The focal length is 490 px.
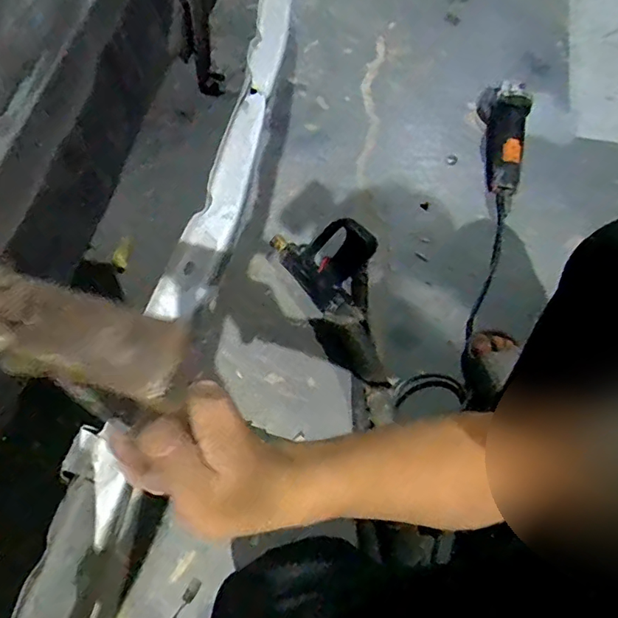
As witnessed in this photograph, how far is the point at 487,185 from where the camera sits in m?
0.93

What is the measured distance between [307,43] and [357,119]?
188 millimetres

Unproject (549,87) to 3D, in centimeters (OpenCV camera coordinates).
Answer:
(51.7, -47.6, 105.4)

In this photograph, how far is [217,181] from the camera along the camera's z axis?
1.271ft

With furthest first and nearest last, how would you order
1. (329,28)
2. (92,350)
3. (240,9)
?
(329,28), (240,9), (92,350)

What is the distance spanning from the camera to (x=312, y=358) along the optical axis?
2.692ft

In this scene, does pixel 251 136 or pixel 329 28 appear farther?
pixel 329 28

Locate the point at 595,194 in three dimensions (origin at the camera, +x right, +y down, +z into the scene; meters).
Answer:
(0.515, -0.206, 0.882)

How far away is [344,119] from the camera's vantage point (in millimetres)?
1008

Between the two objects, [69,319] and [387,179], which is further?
[387,179]

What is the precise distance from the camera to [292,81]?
1.01 m

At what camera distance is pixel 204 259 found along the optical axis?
36.6 cm

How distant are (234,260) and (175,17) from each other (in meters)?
0.42

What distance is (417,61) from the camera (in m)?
1.00

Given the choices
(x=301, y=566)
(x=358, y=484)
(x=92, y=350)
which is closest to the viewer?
(x=92, y=350)

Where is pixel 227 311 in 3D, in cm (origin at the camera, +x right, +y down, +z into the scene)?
(-14.0, 0.4, 84.3)

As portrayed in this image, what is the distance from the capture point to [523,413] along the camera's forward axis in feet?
2.22

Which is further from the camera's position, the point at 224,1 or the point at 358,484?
the point at 224,1

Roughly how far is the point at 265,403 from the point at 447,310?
0.34 m

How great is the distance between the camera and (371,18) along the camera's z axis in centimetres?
103.8

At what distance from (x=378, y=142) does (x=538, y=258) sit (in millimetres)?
381

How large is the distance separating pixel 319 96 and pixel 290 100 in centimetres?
6.2

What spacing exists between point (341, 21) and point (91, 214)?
2.808 feet
